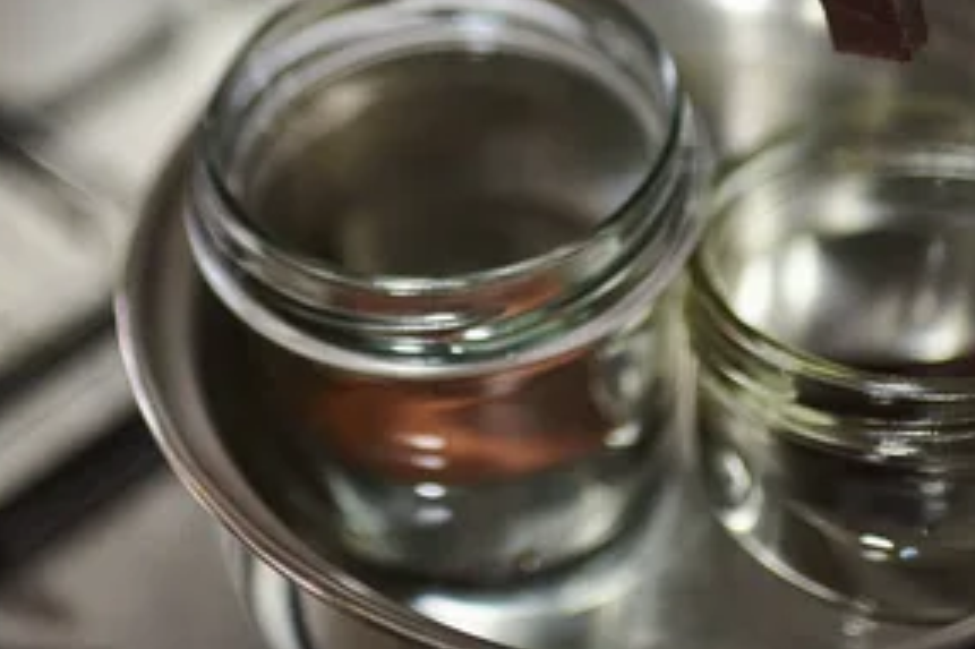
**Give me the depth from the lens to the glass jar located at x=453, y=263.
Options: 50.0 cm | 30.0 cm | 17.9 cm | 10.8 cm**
50.0 cm

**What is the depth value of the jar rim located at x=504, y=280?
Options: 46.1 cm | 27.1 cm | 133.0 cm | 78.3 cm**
46.1 cm

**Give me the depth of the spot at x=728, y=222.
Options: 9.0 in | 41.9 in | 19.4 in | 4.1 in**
19.4 in

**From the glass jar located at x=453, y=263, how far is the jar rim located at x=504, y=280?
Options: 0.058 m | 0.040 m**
0.040 m

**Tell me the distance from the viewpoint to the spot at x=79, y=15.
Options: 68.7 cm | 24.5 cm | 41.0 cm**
68.7 cm

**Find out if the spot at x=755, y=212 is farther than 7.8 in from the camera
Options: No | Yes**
Yes

